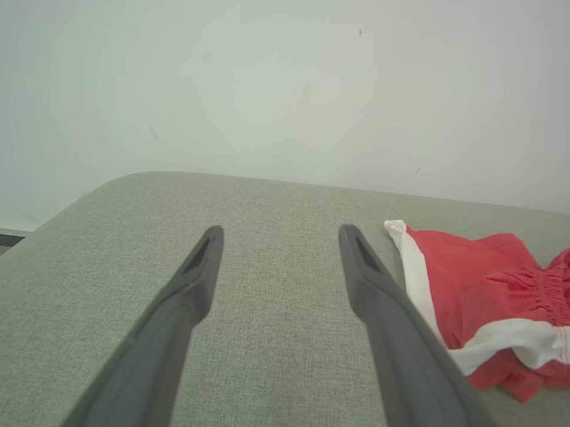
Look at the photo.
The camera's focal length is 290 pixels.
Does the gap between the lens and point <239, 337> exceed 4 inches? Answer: yes
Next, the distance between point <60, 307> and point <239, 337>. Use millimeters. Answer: approx 155 millimeters
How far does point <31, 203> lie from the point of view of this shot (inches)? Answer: It's roughly 28.1 inches from the lens.
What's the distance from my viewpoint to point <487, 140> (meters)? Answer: Its depth is about 0.623 meters.
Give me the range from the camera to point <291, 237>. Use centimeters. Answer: Estimated at 33.1 centimeters.
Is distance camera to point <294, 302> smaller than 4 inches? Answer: no
